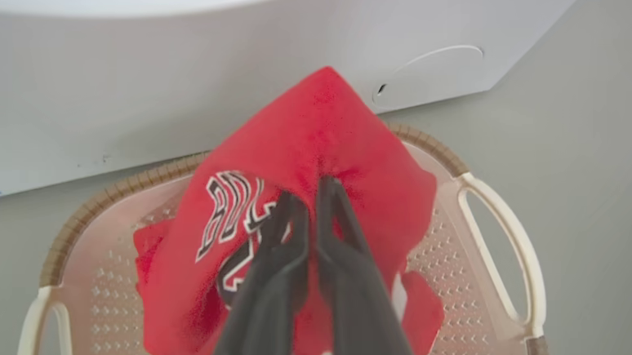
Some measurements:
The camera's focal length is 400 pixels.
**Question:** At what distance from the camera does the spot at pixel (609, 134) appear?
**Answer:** It's roughly 0.500 meters from the lens.

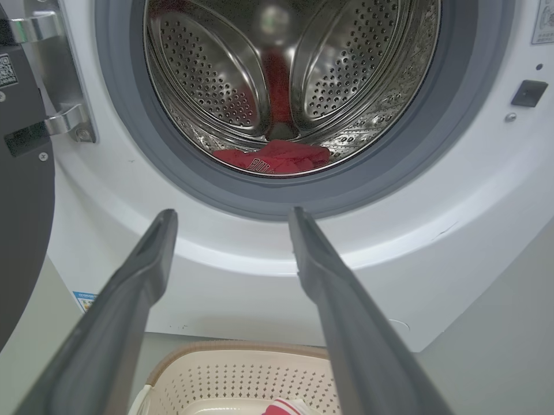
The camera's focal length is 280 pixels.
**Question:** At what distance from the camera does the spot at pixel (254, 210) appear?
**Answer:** It's roughly 0.343 meters from the lens.

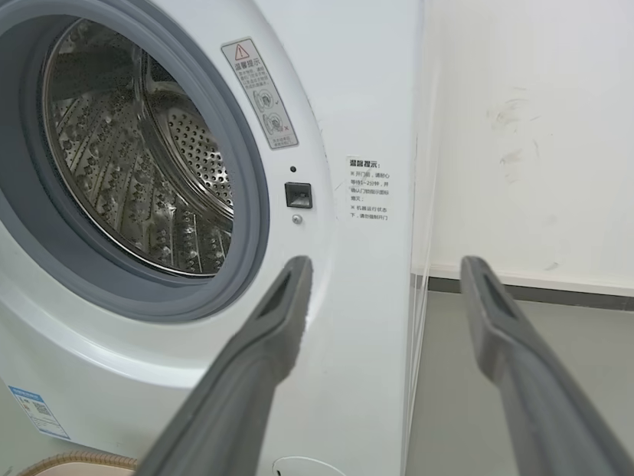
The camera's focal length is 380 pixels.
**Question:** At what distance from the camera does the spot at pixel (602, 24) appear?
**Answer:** It's roughly 0.624 meters from the lens.

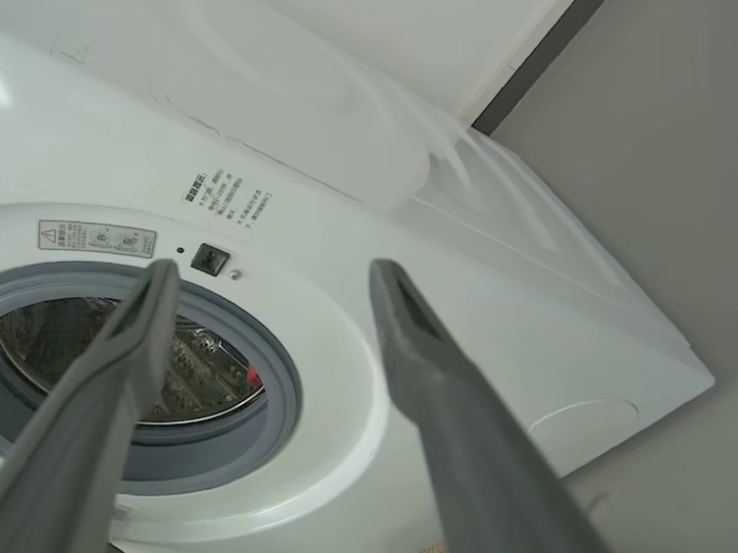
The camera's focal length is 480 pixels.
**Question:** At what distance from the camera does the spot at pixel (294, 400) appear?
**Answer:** It's roughly 0.456 meters from the lens.

